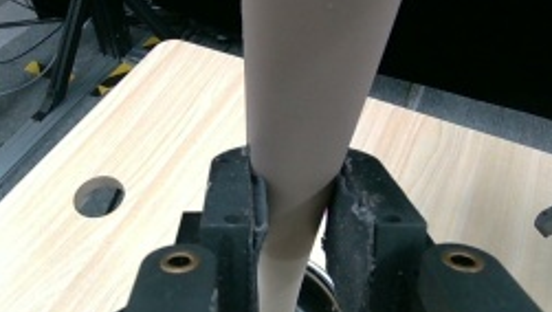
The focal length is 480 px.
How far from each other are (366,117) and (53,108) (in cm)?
122.9

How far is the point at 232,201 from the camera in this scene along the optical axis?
3.30 inches

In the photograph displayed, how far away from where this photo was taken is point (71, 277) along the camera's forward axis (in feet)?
1.34

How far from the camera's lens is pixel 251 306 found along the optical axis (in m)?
0.08

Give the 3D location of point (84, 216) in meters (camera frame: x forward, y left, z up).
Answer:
(0.452, 0.185, -0.058)

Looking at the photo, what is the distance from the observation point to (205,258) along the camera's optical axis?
0.07 m

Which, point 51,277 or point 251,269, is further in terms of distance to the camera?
point 51,277

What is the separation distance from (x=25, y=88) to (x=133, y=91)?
118.1 cm

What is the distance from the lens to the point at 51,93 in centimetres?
145.8

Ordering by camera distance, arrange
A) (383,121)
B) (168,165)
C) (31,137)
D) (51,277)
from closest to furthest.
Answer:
(51,277), (168,165), (383,121), (31,137)

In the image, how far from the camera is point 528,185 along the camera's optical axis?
491mm

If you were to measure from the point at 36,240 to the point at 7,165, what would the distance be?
1.03m

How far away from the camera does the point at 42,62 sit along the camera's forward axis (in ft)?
5.32

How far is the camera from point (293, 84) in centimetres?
7.3

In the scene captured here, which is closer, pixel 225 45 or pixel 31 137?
pixel 31 137

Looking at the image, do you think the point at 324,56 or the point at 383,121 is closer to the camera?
the point at 324,56

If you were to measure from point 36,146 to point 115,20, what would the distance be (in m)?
0.49

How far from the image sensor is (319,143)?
0.09 m

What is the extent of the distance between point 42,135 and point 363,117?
3.877ft

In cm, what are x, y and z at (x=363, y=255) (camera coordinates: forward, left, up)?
(8.0, -1.4, -1.7)

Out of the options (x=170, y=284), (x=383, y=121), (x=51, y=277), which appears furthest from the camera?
(x=383, y=121)

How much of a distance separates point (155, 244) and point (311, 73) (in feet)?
1.28

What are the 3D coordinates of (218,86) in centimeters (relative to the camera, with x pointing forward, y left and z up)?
(57.3, 7.0, 8.4)
